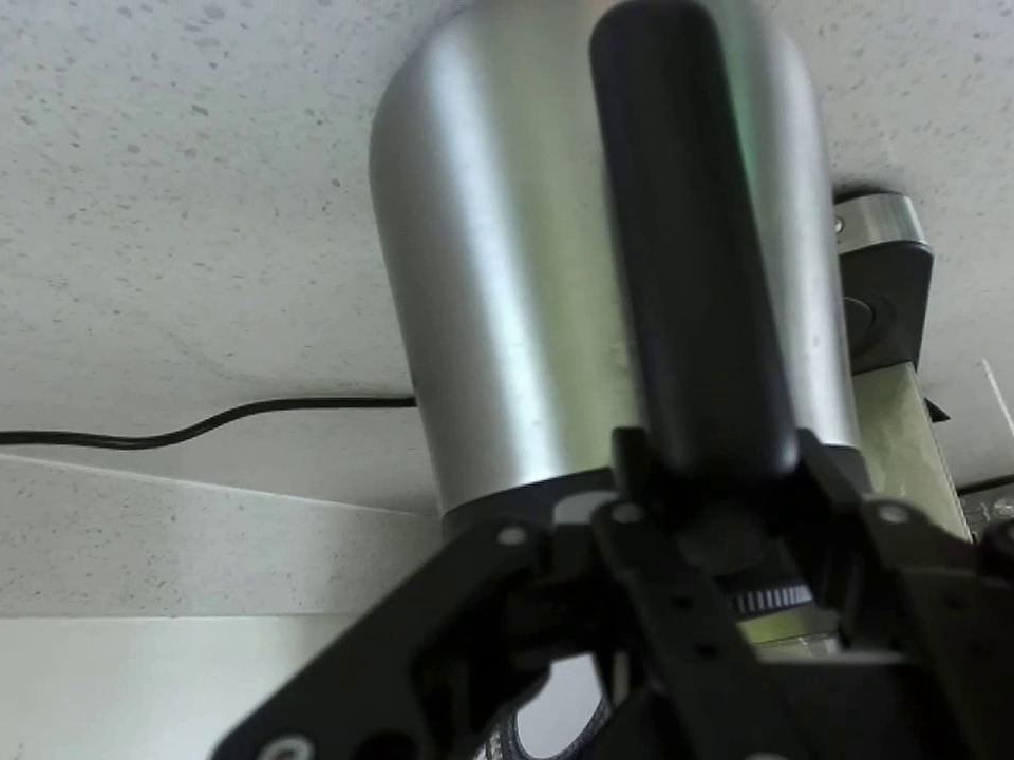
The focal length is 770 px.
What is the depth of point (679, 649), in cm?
8.7
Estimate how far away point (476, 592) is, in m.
0.104
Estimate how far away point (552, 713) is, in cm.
80.7
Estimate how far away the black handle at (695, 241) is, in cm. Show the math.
Actual size ~ 2.9 cm
Edges: (618, 257), (756, 229)
Apparent size = sqrt((756 - 618)**2 + (257 - 229)**2) = 141 px
Distance = focal length * actual size / apparent size = 770 * 2.9 / 141 = 15.8 cm
